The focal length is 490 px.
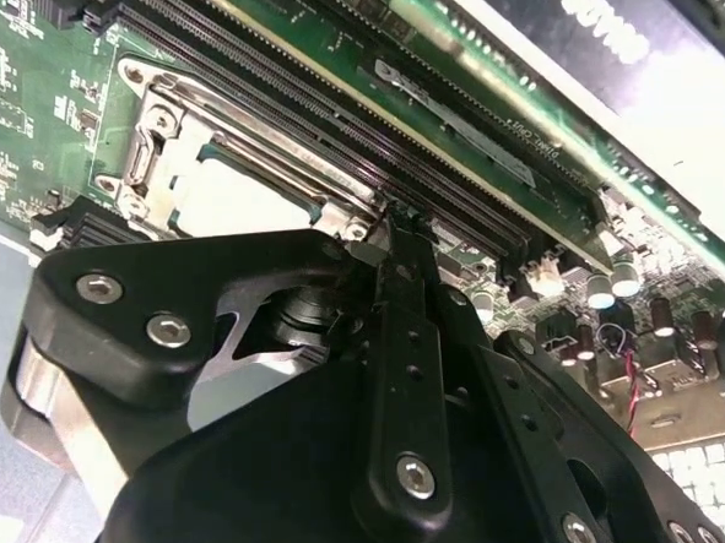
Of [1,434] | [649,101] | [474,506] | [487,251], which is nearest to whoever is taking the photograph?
[649,101]

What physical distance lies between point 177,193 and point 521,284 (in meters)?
0.118

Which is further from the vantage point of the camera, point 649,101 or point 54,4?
point 54,4

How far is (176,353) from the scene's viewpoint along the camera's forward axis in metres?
0.068

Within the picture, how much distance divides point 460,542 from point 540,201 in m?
0.077

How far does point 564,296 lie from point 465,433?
0.354 ft

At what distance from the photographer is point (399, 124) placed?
0.095 meters

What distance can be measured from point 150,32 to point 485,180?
0.308 ft

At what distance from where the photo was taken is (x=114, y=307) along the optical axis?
70 millimetres

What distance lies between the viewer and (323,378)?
0.081 m

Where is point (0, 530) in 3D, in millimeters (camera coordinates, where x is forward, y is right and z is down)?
(171, -126, 90)

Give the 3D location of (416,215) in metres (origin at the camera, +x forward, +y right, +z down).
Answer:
(0.155, 0.017, -0.018)

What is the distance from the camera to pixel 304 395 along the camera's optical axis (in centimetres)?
7.6

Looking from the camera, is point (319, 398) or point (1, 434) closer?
point (319, 398)

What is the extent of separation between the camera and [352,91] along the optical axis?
3.61 inches

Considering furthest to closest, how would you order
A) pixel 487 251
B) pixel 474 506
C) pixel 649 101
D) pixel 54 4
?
pixel 487 251 > pixel 54 4 > pixel 474 506 > pixel 649 101

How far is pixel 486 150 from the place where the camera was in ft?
0.367

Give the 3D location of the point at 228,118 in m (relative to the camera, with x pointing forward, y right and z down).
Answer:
(0.142, -0.039, -0.045)

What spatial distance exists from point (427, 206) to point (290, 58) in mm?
59

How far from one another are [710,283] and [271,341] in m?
0.141

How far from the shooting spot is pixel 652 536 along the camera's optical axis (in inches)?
2.98

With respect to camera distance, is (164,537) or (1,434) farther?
(1,434)

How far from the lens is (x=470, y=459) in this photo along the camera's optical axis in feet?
0.257
